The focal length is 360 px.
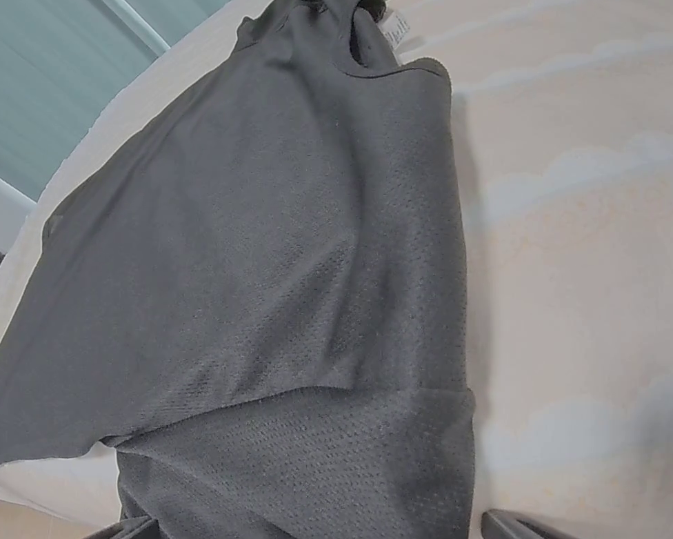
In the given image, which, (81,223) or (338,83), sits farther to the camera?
(81,223)

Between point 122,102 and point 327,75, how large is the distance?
1.105 metres

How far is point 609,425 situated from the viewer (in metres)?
0.071

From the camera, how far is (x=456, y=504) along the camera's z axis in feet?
0.248

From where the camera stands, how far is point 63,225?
0.446m

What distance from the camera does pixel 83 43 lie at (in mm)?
1363

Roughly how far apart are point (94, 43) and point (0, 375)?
5.847 feet

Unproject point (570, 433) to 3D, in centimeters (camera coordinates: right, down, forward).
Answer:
(6.0, 3.8, 7.4)

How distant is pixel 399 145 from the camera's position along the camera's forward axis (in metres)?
0.135

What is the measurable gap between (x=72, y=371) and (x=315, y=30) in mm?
338

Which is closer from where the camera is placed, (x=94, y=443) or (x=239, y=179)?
(x=94, y=443)

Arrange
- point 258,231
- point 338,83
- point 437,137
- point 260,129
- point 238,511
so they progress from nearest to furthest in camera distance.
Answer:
point 238,511, point 437,137, point 258,231, point 338,83, point 260,129

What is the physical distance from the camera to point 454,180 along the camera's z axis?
0.404 feet

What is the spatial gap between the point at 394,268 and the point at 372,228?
0.80 inches

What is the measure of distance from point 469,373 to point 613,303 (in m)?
0.045

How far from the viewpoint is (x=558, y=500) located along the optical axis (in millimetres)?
70

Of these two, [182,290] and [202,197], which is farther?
[202,197]

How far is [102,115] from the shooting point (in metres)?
1.219

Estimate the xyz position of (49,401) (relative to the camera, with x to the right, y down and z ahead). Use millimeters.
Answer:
(-215, 90, 206)

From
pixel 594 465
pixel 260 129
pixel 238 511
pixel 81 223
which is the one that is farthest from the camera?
pixel 81 223

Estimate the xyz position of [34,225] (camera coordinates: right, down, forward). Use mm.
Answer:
(-756, -147, 740)

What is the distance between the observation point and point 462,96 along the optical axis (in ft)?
0.535
